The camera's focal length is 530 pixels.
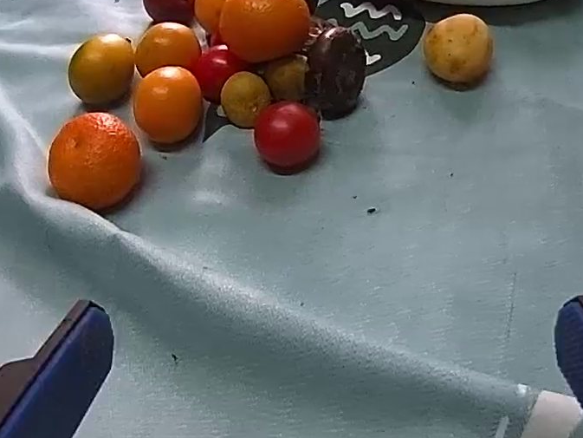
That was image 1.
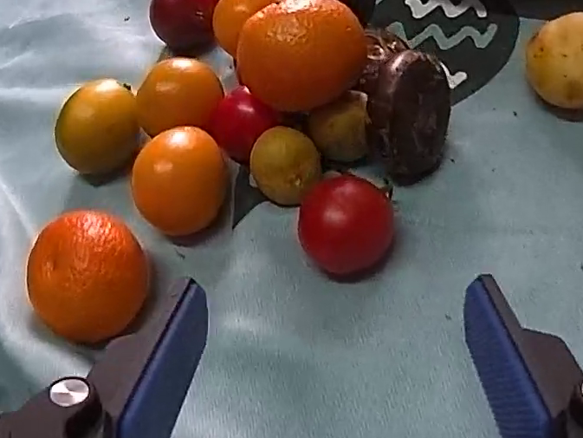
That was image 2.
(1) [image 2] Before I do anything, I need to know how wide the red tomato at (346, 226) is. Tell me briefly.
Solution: Width-wise, the red tomato at (346, 226) comes in at 3.0 cm.
